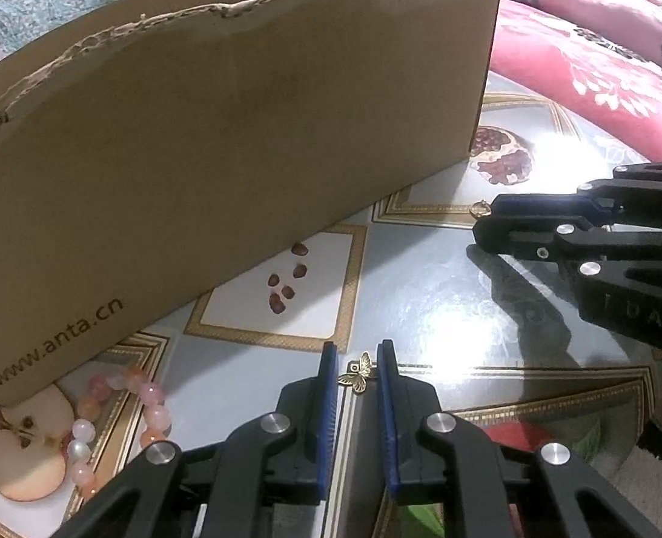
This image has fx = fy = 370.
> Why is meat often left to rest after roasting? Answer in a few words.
So it keeps its juices
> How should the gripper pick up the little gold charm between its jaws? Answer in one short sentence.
Close the jaws slowly and grip it lightly so it doesn't bend or slip away.
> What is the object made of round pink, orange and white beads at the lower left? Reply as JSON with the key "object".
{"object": "beaded bracelet"}
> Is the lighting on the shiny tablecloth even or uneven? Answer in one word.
Uneven
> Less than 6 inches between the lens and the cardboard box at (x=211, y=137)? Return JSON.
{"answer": true}
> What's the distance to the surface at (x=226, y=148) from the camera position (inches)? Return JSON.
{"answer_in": 4.6}
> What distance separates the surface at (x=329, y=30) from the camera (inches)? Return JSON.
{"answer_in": 4.1}
